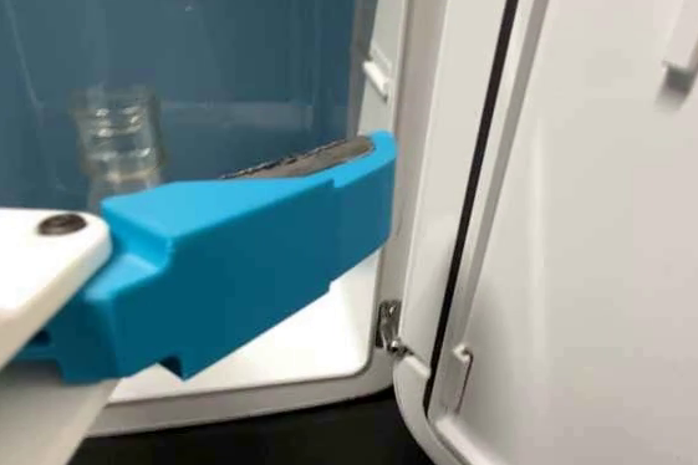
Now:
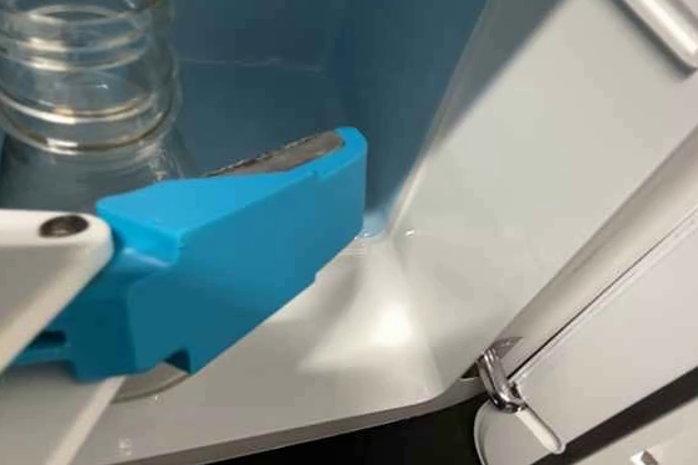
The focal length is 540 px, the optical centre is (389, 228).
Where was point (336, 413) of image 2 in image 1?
[290, 376]
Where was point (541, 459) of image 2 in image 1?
[425, 389]
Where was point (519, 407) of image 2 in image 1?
[402, 351]
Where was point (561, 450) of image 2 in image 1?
[430, 373]
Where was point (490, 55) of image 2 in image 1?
[354, 132]
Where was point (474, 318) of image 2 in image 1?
[369, 293]
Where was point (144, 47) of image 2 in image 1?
[147, 127]
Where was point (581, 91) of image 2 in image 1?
[373, 131]
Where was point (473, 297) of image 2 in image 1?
[367, 279]
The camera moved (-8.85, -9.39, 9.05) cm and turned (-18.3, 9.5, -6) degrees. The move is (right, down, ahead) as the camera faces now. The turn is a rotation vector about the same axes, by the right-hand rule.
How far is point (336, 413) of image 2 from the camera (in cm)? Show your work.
In image 1: (290, 376)
Lens distortion: small
Corrected for the turn = (290, 376) rotated by (18.3, -9.5, 6) degrees = (192, 187)
Parallax in y = 187 - 413 = -226 px
Pixels from centre = 187 - 228 = -41 px
Depth = (focal length * move down - pixels from centre * move ahead) / parallax = (540 * (-9.39) - (-41) * 9.05) / (-226) = (-5070.6 - (-371.05)) / (-226) = -4699.55 / (-226) = 20.8 cm
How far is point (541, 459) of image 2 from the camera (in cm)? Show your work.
In image 1: (425, 389)
Lens distortion: small
Corrected for the turn = (425, 389) rotated by (18.3, -9.5, 6) degrees = (327, 210)
Parallax in y = 210 - 459 = -249 px
Pixels from centre = 210 - 228 = -18 px
Depth = (focal length * move down - pixels from centre * move ahead) / parallax = (540 * (-9.39) - (-18) * 9.05) / (-249) = (-5070.6 - (-162.9)) / (-249) = -4907.7 / (-249) = 19.7 cm
